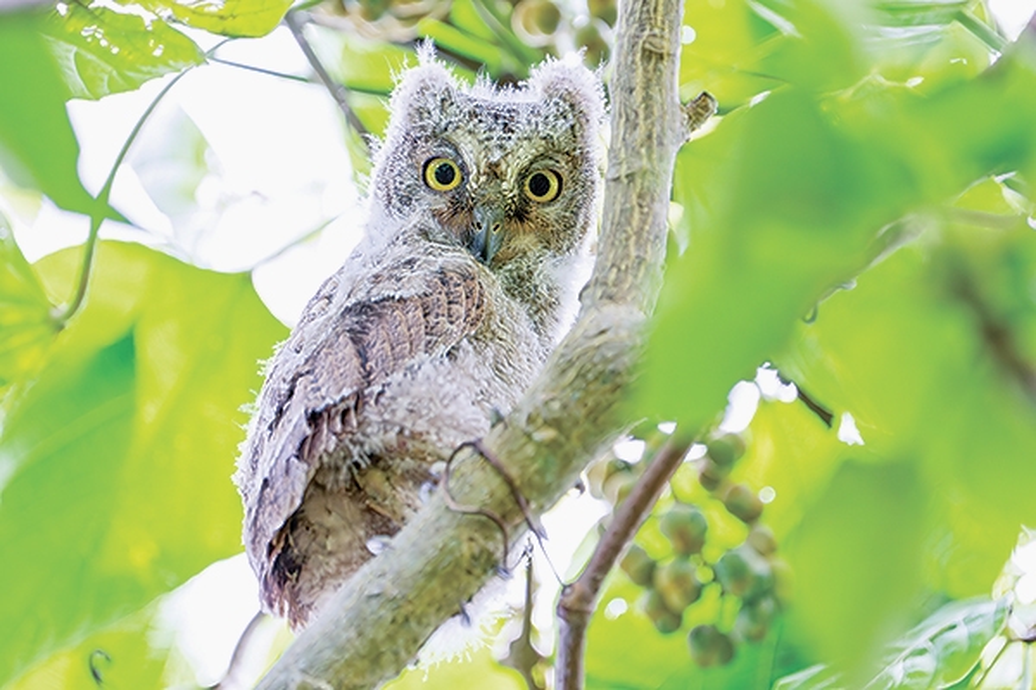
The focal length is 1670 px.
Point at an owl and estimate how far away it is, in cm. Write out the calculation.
Position in the image: (422, 321)
Edges: (266, 606), (562, 62)
Size in the image = √((562 - 266)² + (606 - 62)²) = 619 px
Real size ≈ 17.0 cm
Distance from the camera = focal length · real size / size in the image = 1670 · 17.0 / 619 = 45.9 cm
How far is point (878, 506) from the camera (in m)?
0.223
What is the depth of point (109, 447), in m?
0.450
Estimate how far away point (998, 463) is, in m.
0.222
